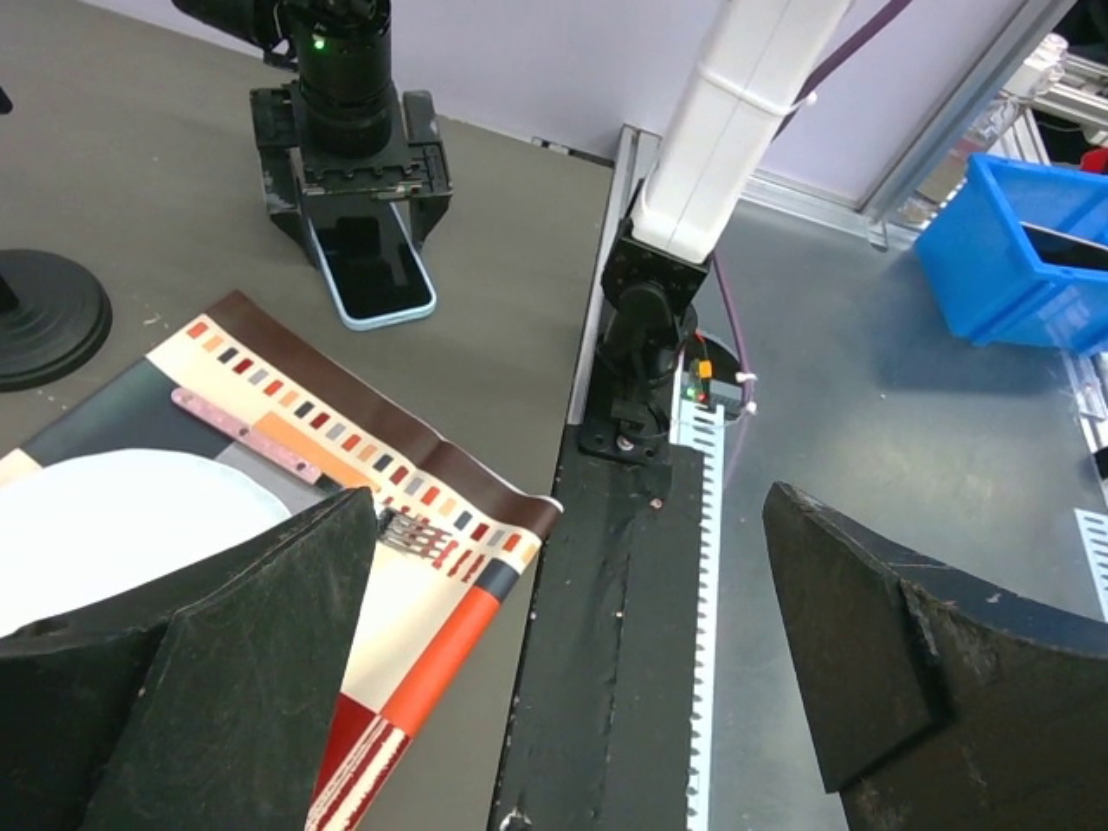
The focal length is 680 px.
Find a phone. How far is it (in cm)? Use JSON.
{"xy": [371, 267], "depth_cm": 54.8}
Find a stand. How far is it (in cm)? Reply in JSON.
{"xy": [56, 307], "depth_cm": 45.6}
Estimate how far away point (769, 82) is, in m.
0.341
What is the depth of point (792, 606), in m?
0.131
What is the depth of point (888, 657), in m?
0.091
